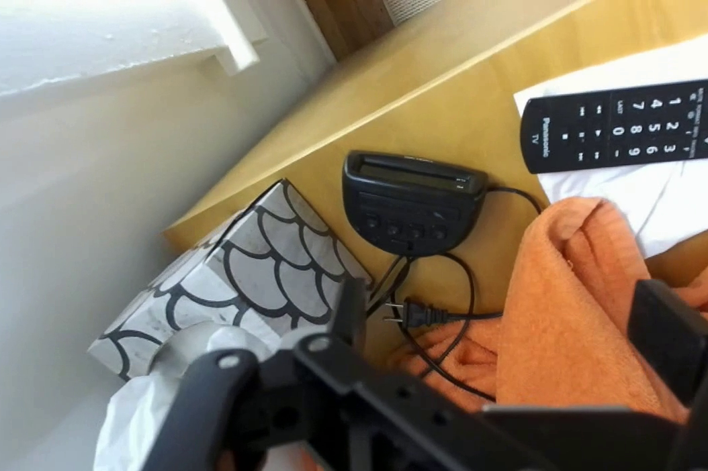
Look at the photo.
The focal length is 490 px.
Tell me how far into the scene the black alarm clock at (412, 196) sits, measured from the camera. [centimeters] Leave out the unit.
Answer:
32.5
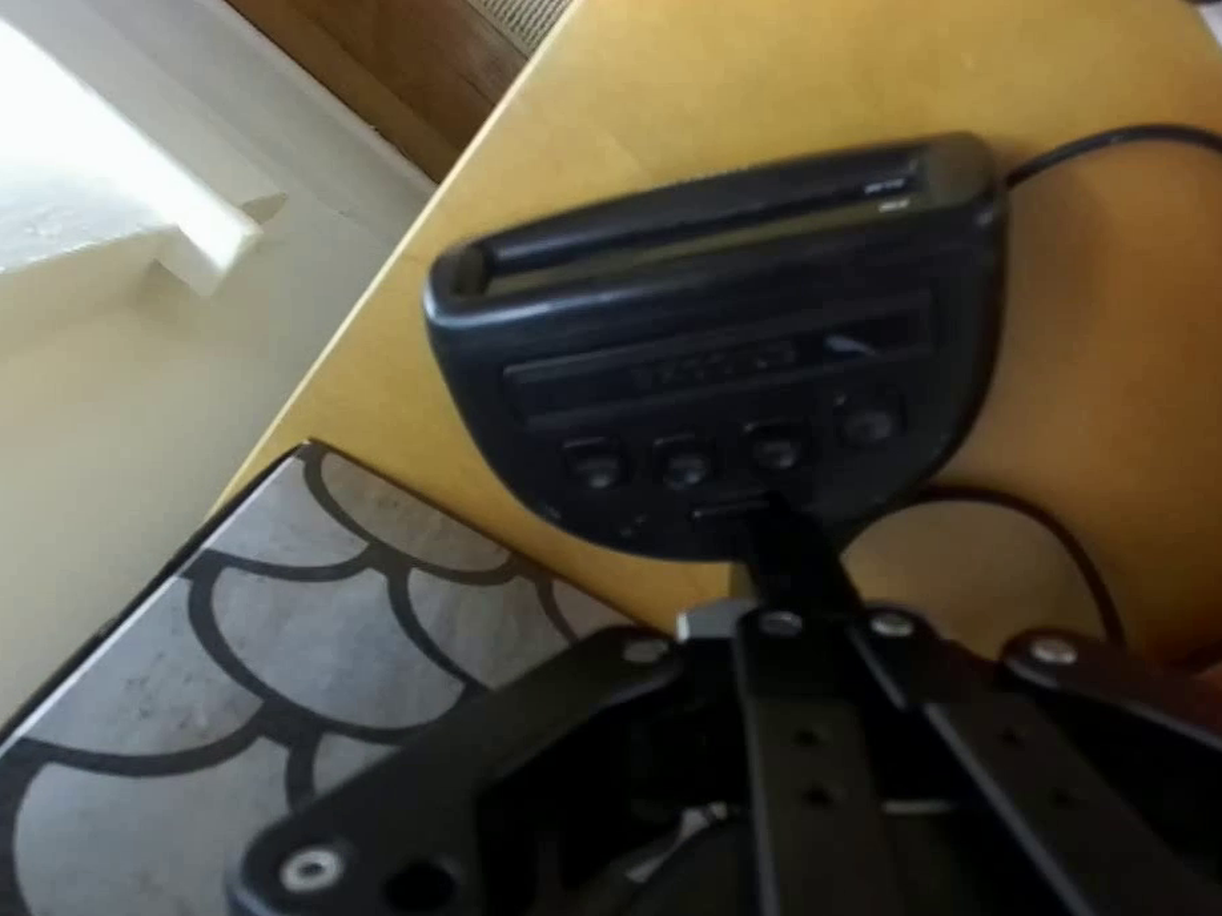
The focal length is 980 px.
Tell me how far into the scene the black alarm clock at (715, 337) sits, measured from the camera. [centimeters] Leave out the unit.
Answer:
15.4
